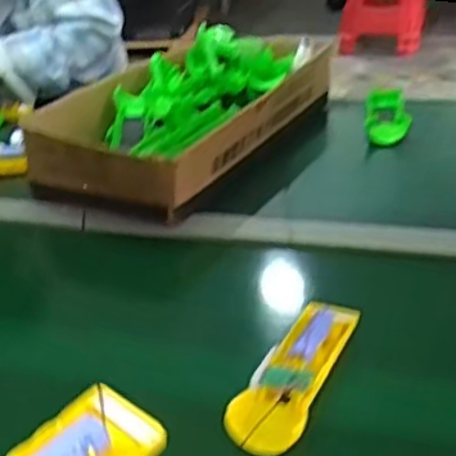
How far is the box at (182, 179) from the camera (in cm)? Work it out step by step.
Endpoints: (25, 154), (327, 98)
Physical size ≈ 37.1 cm
Size in pixels = √((327 - 25)² + (154 - 98)²) = 307 px
Focal length ≈ 720 px
Distance = focal length · physical size / size in pixels = 720 · 37.1 / 307 = 87.0 cm
